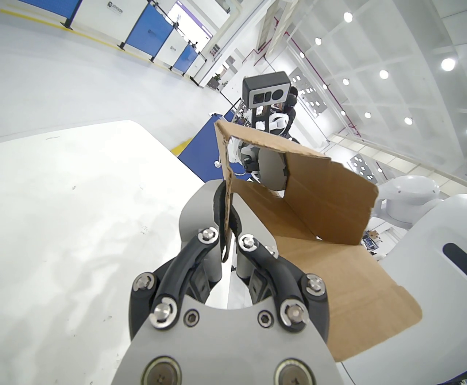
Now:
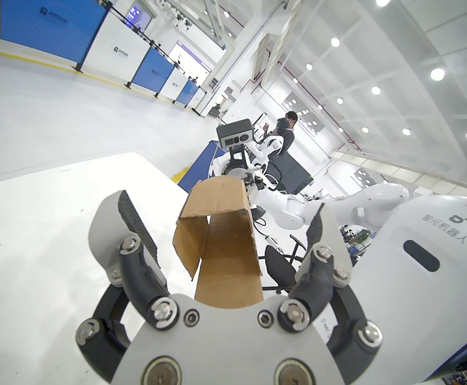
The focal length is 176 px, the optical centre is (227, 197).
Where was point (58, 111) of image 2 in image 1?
[43, 71]
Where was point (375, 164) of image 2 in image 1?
[373, 151]
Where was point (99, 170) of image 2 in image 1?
[94, 139]
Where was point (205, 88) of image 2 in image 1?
[205, 55]
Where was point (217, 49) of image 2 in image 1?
[220, 12]
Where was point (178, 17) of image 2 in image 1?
out of view
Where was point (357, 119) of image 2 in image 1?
[361, 103]
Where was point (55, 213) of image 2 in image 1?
[42, 190]
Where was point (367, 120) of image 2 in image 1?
[371, 104]
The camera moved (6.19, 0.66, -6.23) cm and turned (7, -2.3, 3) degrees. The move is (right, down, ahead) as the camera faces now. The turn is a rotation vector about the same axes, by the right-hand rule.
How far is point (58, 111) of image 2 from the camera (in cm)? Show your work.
In image 1: (43, 71)
Lens distortion: too large to triangulate
Estimated depth ≈ 162.8 cm
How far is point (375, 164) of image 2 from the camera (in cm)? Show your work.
In image 1: (373, 151)
Lens distortion: too large to triangulate
Estimated depth ≈ 610.4 cm
